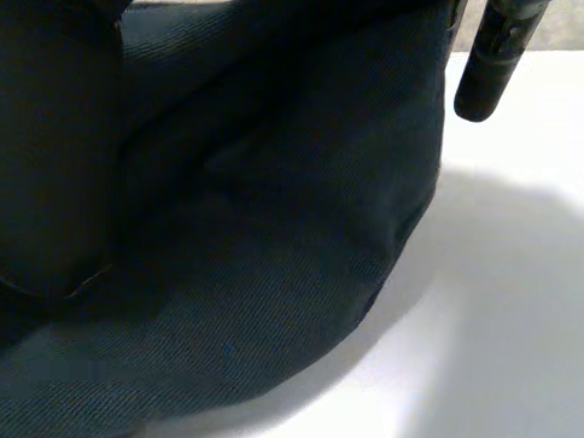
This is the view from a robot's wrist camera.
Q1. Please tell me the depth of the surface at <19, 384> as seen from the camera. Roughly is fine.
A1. 13 cm

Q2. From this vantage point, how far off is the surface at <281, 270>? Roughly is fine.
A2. 14 cm

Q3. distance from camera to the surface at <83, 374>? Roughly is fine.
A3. 13 cm

